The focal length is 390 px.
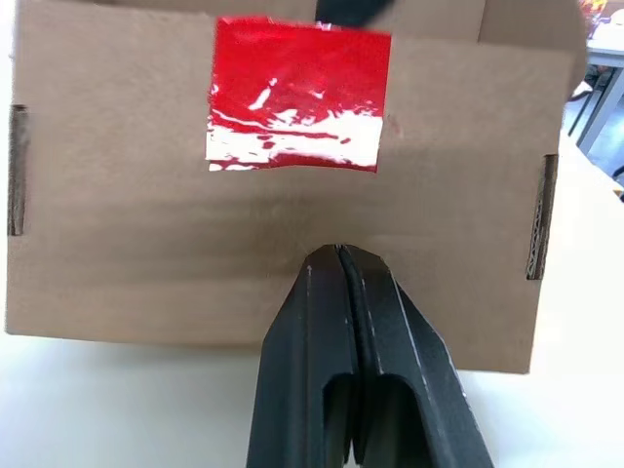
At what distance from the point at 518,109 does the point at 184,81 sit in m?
0.085

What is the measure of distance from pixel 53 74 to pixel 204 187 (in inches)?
1.77

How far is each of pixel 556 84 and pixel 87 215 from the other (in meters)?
0.124

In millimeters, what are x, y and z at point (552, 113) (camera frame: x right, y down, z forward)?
(64, -32, 98)

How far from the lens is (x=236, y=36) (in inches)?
3.61

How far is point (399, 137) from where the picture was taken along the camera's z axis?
96 mm

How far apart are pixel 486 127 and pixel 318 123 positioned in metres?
0.044

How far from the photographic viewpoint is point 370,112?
9.5 centimetres

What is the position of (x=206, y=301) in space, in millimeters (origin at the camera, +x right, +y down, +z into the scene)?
(-26, 17, 96)

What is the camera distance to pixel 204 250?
9.5 centimetres

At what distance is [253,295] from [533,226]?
0.077m

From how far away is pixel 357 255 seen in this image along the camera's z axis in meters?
0.082

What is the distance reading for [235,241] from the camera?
3.78 inches

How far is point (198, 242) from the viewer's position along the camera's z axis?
95 millimetres

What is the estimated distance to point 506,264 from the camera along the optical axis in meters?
0.099

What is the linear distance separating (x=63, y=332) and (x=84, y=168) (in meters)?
0.042

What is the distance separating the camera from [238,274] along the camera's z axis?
9.6 centimetres

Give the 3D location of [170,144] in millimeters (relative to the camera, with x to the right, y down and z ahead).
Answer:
(-35, -22, 94)
